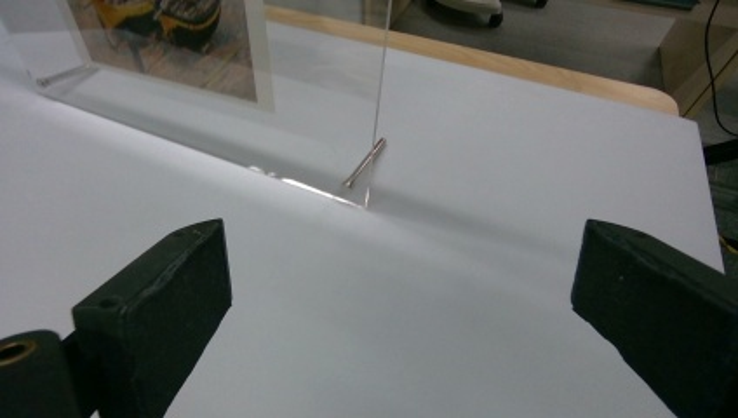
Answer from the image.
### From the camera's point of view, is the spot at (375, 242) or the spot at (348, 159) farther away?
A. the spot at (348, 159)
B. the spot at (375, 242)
A.

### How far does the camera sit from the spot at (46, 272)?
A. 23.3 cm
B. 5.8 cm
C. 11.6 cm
A.

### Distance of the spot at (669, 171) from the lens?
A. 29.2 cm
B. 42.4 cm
A.

